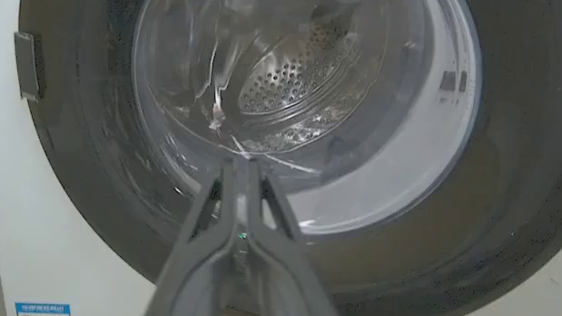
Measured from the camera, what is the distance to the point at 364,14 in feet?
1.546

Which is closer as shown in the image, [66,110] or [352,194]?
[66,110]

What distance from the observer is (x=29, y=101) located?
1.273 ft

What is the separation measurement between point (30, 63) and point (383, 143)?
1.238 feet

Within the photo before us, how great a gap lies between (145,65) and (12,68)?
0.125 metres

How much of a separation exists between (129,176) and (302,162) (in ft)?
0.662

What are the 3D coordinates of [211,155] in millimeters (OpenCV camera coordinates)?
(-83, -2, 513)

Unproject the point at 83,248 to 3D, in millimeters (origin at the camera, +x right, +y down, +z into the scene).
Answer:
(-238, 109, 517)

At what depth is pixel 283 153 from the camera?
21.18 inches

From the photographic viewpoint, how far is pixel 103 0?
1.210 feet

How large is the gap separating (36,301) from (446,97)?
21.82 inches

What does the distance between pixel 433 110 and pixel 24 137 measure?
444 mm

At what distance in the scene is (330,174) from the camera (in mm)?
538

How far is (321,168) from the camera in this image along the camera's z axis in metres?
0.539

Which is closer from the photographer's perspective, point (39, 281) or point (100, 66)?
point (100, 66)

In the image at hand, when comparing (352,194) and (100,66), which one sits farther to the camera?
(352,194)

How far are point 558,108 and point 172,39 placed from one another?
1.148ft

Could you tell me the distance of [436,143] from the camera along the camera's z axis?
0.514 m

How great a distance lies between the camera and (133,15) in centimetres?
40.1

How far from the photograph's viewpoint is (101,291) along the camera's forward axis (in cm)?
55.2

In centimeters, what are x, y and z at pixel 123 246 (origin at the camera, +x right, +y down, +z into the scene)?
(-16.7, 9.4, 45.7)
